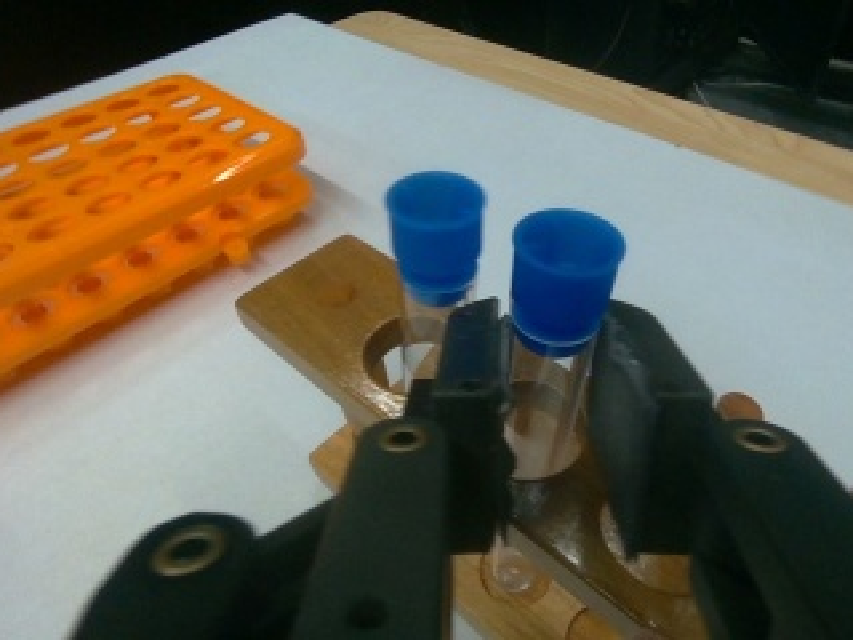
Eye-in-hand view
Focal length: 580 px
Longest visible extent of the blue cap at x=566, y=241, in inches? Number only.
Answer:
0.8
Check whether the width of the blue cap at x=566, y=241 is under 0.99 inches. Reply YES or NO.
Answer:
YES
